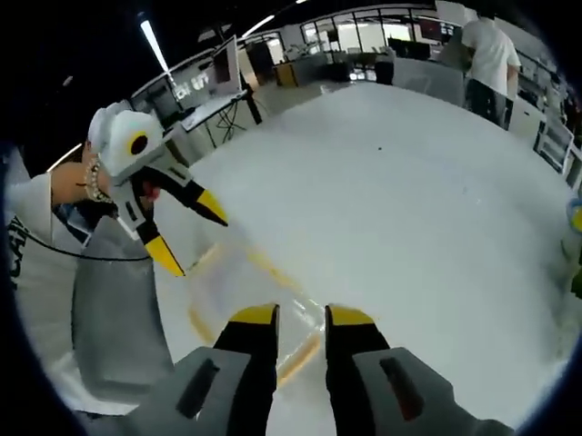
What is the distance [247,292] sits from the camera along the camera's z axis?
0.264m

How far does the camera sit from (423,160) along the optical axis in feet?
1.113

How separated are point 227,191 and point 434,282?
44.8 centimetres

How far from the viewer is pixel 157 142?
158 millimetres

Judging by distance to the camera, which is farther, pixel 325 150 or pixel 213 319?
pixel 325 150

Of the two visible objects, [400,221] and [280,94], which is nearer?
[400,221]

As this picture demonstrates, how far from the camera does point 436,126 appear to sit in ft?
1.359

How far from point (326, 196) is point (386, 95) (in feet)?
2.170

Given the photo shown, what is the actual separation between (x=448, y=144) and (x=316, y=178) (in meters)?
0.367

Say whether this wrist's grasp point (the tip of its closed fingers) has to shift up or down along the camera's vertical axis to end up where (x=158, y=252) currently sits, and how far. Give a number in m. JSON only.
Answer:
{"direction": "up", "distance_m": 0.024}

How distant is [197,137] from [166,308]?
215.9 centimetres

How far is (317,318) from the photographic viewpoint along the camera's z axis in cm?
21.8

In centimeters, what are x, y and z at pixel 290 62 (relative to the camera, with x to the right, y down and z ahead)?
(-17.3, -377.0, 338.9)

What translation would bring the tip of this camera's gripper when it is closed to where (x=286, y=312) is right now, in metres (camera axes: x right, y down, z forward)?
(-0.026, 0.063, 0.104)

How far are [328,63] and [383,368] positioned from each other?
5271 mm

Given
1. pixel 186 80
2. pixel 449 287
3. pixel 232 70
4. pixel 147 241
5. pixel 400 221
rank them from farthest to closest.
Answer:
pixel 186 80 > pixel 232 70 > pixel 400 221 > pixel 449 287 > pixel 147 241

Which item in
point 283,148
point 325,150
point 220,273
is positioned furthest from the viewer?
point 283,148

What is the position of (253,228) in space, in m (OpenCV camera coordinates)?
(-0.080, 0.012, 0.338)

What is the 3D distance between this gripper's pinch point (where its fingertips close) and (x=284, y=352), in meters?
0.131

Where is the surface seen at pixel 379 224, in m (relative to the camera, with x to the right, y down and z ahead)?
(0.125, 0.004, 0.277)

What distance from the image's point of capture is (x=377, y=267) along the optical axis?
0.238 m

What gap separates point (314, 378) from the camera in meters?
0.170

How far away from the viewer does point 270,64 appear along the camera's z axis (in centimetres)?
371.1

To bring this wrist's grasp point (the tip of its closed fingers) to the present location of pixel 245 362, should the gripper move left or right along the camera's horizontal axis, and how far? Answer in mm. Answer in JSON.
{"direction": "left", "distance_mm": 29}

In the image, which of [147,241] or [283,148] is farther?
[283,148]

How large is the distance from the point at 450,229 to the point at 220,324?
38.0 centimetres

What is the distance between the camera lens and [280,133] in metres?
0.562
